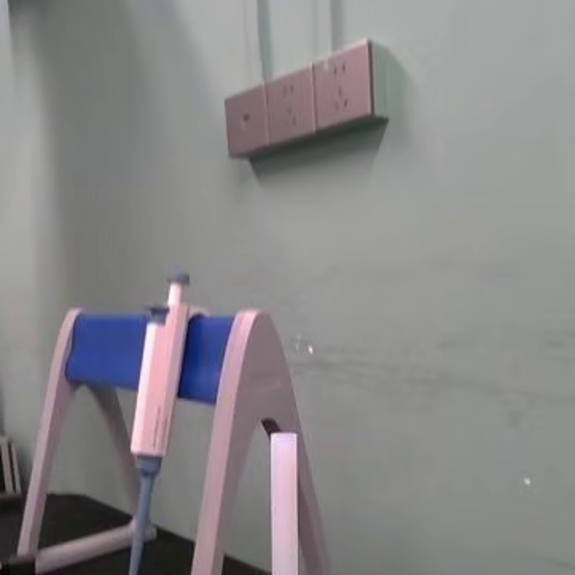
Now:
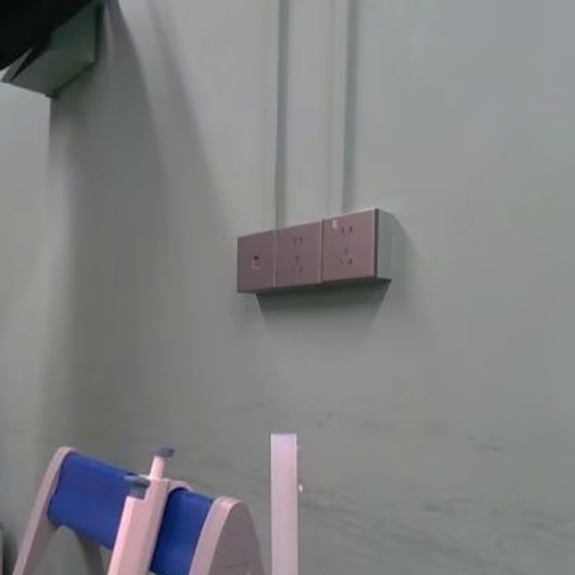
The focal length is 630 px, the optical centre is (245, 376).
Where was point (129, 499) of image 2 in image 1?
[150, 326]
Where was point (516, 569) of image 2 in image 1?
[531, 389]
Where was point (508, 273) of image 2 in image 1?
[511, 89]
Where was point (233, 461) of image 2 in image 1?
hidden
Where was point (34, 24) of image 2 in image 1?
out of view
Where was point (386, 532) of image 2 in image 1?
[399, 376]
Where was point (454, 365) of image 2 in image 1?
[459, 196]
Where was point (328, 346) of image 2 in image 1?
[327, 199]
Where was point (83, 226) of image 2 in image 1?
[59, 119]
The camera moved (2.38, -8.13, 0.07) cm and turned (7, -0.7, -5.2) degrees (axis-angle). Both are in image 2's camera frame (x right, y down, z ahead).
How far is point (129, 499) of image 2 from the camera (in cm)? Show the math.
In image 1: (150, 326)
Lens distortion: small
Corrected for the turn = (150, 326) rotated by (-7, 0.7, 5.2) degrees = (160, 395)
Shift in y = 395 - 499 = -104 px
Pixels from centre = 395 - 376 = 19 px
Depth = (focal length * move down - pixels from centre * move ahead) / shift = (630 * (-8.13) - 19 * 0.07) / (-104) = (-5121.9 - 1.33) / (-104) = -5123.23 / (-104) = 49.3 cm
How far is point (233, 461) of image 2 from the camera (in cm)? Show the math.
In image 1: hidden, so can't triangulate
Depth ~ 101.4 cm
